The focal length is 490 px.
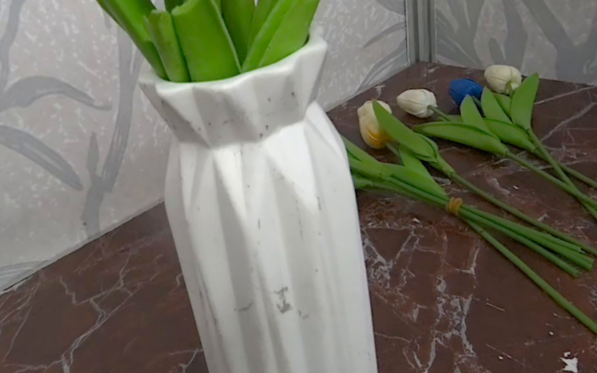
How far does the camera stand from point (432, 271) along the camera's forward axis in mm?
438

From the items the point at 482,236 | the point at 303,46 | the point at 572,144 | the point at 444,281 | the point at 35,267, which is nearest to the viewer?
the point at 303,46

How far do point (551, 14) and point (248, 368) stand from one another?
698 mm

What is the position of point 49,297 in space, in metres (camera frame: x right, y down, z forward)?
(-0.248, 0.104, 0.455)

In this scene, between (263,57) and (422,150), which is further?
(422,150)

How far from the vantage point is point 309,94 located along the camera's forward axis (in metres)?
0.18

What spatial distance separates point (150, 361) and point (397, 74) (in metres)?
0.59

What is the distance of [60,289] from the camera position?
46.4 centimetres

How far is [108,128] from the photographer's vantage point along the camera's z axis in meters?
0.55

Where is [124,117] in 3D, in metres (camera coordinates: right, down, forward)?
(-0.212, -0.078, 0.560)

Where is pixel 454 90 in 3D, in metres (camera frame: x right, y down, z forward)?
(0.191, -0.119, 0.673)

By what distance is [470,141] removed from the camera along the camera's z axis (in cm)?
58.3

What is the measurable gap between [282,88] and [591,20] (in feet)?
2.23

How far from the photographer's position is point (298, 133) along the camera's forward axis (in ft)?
0.60

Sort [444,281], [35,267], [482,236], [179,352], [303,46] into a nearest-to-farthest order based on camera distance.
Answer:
[303,46] → [179,352] → [444,281] → [482,236] → [35,267]

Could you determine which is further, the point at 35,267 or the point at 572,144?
the point at 572,144

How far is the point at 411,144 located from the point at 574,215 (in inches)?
6.40

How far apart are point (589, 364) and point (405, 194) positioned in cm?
20.5

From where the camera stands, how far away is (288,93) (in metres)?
0.17

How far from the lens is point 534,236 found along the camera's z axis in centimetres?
44.7

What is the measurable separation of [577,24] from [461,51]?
0.16 metres

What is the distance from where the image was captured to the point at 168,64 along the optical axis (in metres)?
0.17

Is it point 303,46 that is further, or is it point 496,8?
point 496,8
